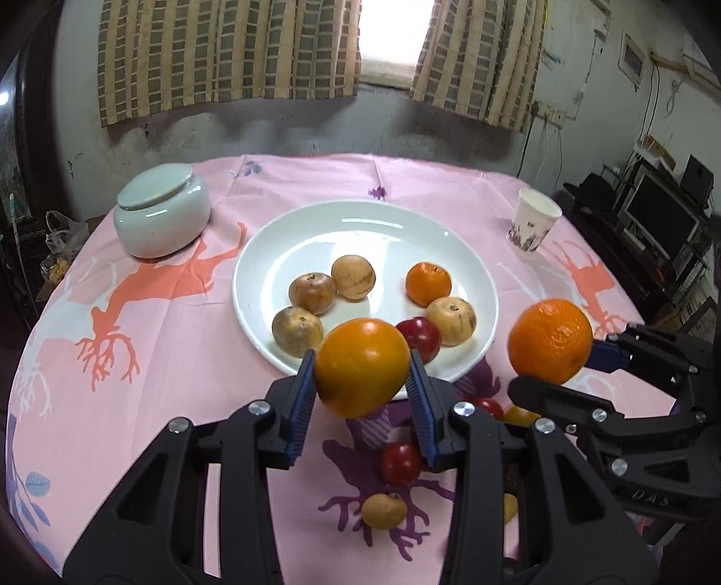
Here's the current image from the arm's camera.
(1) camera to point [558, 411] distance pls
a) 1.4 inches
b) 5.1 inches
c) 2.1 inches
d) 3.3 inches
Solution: d)
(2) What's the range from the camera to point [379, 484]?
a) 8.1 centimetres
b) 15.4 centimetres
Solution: b)
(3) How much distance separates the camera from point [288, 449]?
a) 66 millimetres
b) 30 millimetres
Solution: a)
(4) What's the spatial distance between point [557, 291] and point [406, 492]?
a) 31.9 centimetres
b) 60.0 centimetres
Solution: a)
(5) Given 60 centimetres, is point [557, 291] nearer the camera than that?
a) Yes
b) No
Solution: a)
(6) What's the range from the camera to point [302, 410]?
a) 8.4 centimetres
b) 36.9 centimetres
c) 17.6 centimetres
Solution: a)
